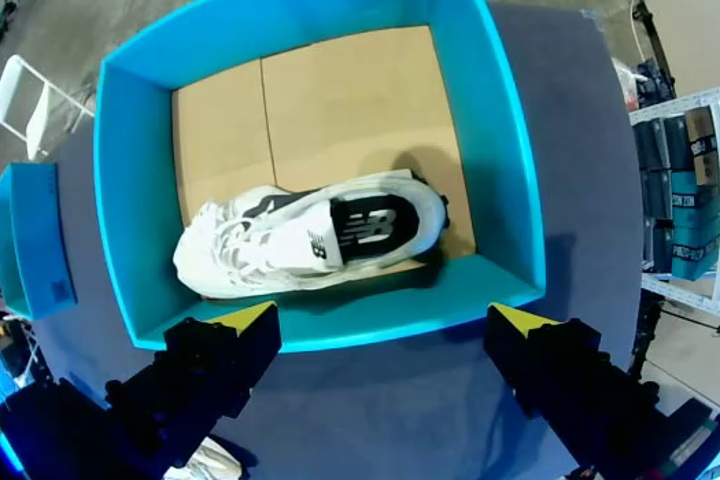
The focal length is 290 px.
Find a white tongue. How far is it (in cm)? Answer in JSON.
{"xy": [302, 246], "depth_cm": 22.2}
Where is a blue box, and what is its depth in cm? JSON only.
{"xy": [302, 3], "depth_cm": 22.3}
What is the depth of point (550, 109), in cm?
32.4
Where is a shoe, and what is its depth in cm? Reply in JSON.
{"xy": [269, 242], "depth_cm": 22.9}
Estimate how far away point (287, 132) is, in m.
0.31
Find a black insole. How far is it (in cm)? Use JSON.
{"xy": [372, 225], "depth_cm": 27.2}
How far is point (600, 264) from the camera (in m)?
0.33
